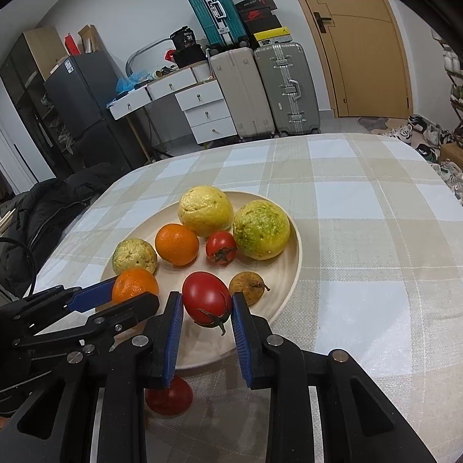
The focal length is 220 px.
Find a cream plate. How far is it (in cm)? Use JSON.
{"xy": [296, 256], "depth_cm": 15.5}
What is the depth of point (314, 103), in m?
1.112
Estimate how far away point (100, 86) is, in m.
1.447
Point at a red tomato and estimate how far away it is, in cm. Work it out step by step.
Location: (206, 303)
Opposite edges: (197, 324), (216, 277)
Apparent size = sqrt((216 - 197)**2 + (324 - 277)**2) = 51 px
True size ~ 2.8 cm
Depth = focal length * true size / apparent size = 220 * 2.8 / 51 = 12.1 cm
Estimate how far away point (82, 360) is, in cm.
6.4
